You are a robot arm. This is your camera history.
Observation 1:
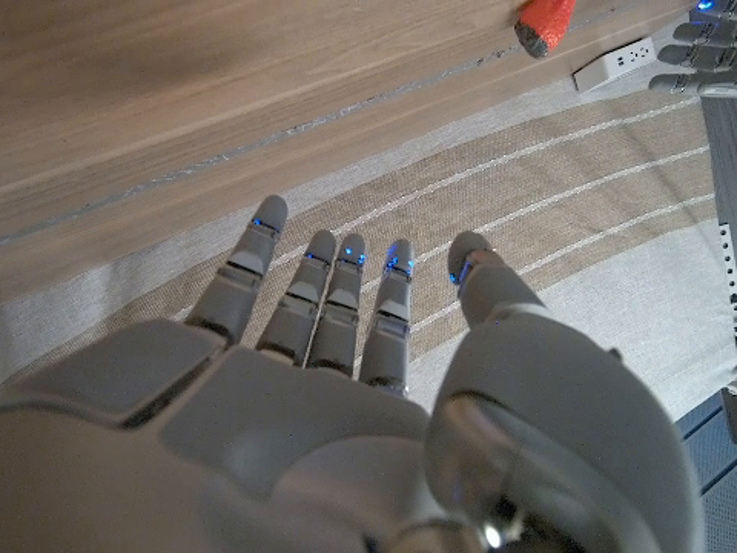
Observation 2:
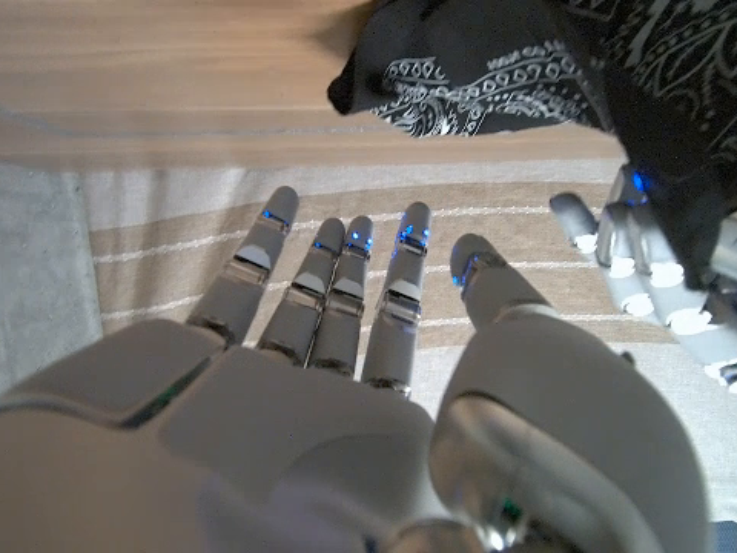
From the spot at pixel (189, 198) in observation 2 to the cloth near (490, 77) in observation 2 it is 65.8 cm.
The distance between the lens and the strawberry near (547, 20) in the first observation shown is 30.4 cm.
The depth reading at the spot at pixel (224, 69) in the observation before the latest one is 20.5 cm.
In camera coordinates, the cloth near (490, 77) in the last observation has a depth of 23.7 cm.
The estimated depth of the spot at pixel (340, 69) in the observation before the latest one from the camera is 26.7 cm.
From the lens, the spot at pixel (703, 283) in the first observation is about 85.6 cm away.
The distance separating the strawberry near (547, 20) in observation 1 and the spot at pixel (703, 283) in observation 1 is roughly 91.9 cm.
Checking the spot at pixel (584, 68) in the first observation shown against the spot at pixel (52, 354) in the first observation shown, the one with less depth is the spot at pixel (52, 354) in the first observation shown.
